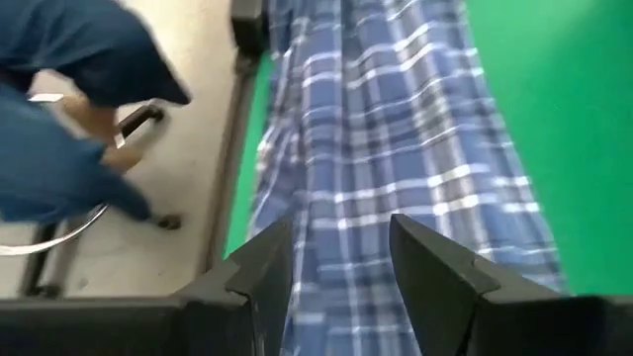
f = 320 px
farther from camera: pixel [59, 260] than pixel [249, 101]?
Yep.
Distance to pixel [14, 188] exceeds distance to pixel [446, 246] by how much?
Pixel [14, 188] is farther from the camera than pixel [446, 246] by 0.330 m.
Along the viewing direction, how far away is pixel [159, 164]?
The estimated depth of pixel [159, 164] from the camera is 1.114 m.
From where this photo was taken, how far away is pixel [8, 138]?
Relative to the camera, pixel [8, 138] sits at a depth of 0.416 m.
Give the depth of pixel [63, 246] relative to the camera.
The distance from the camera to pixel [63, 246] is 1.009 m.
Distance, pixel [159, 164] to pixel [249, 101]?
The straight-line distance between pixel [159, 164] and pixel [249, 101] is 0.941 m.
